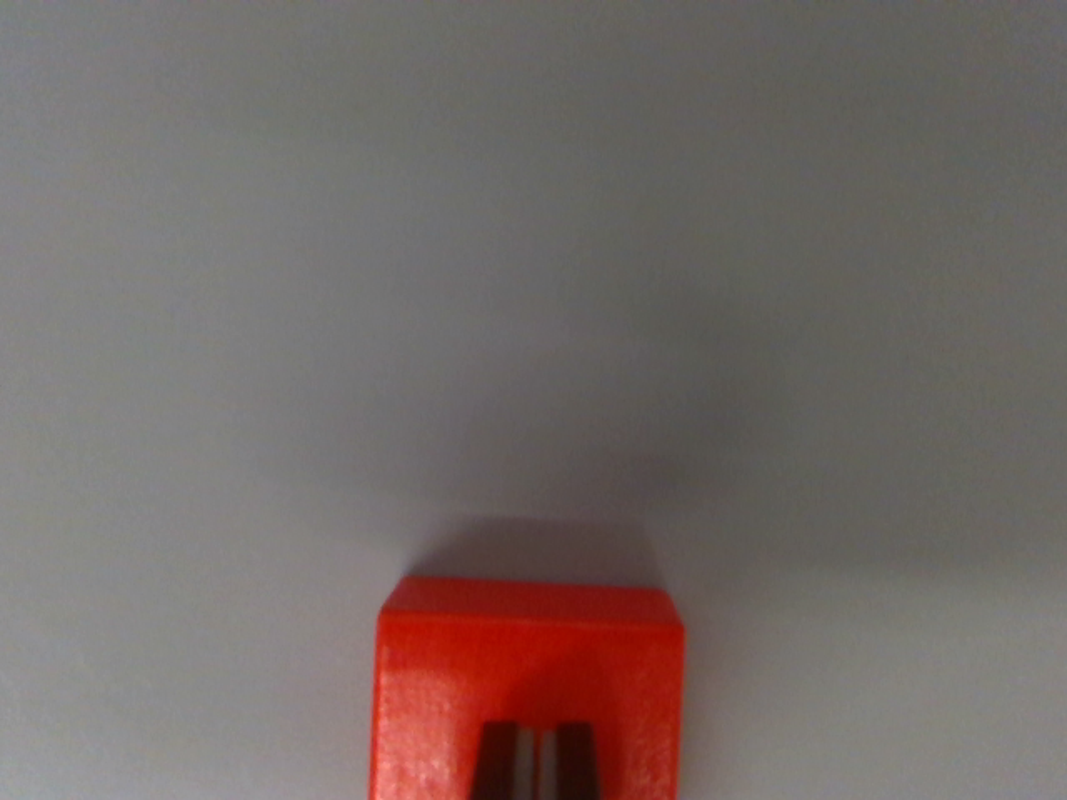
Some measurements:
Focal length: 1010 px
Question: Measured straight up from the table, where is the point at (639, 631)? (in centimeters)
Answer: Relative to the table, the height of the point at (639, 631) is 1.8 cm.

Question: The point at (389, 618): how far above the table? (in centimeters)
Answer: The point at (389, 618) is 1.9 cm above the table.

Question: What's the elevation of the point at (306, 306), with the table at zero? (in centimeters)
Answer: The point at (306, 306) is 0.0 cm above the table.

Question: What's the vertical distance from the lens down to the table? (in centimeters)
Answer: The lens's height over the table is 16.0 cm.

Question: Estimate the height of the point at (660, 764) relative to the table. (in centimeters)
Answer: The point at (660, 764) is 1.9 cm above the table.

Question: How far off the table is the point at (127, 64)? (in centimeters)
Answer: The point at (127, 64) is 0.0 cm above the table.

